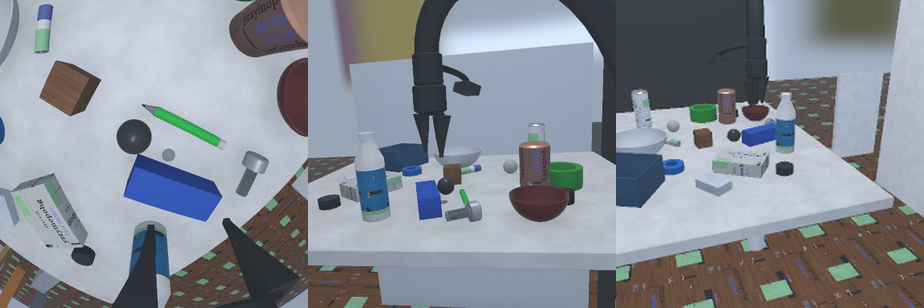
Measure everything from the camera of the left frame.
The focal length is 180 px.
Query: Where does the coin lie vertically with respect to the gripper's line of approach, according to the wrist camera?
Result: 23 millimetres up
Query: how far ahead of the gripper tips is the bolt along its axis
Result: about 85 millimetres
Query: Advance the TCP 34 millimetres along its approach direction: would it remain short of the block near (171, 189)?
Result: yes
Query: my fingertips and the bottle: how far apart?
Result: about 109 millimetres
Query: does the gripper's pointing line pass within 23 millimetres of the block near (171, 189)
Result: yes
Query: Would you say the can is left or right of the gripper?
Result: right
